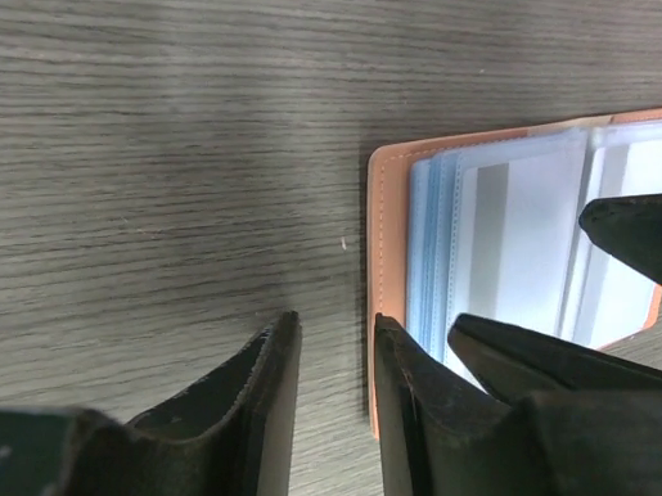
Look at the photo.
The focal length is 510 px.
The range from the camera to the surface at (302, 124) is 13.4 centimeters.
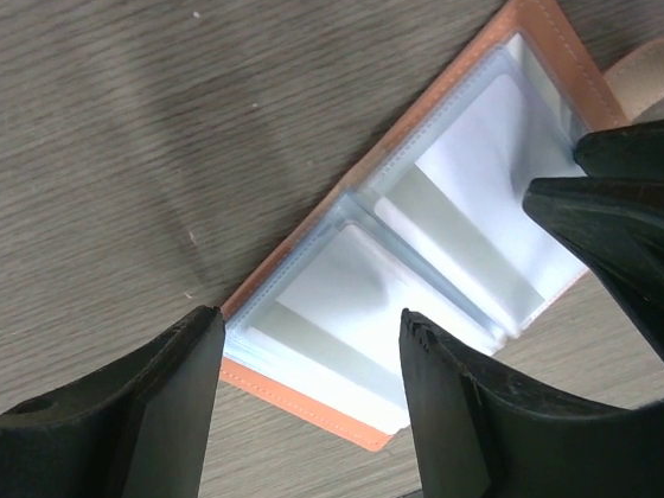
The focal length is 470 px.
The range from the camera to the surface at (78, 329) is 15.2 centimeters.
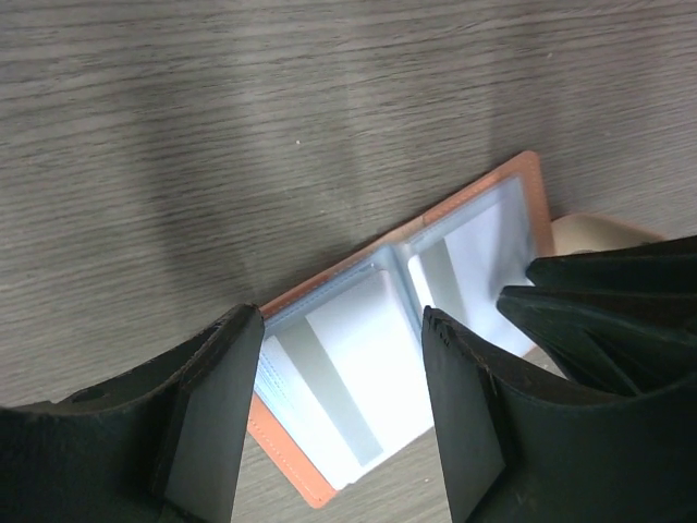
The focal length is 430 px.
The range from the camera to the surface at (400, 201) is 16.4 centimeters.
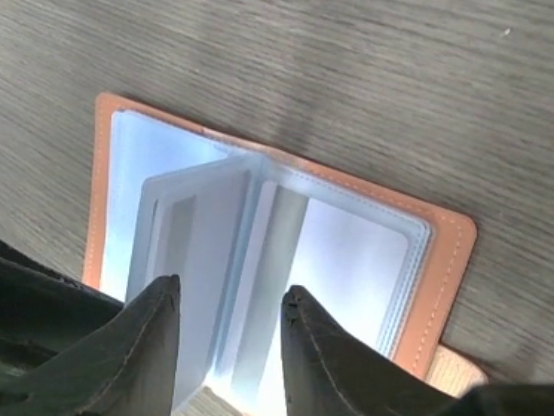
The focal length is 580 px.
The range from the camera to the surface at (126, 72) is 23.8 centimeters.
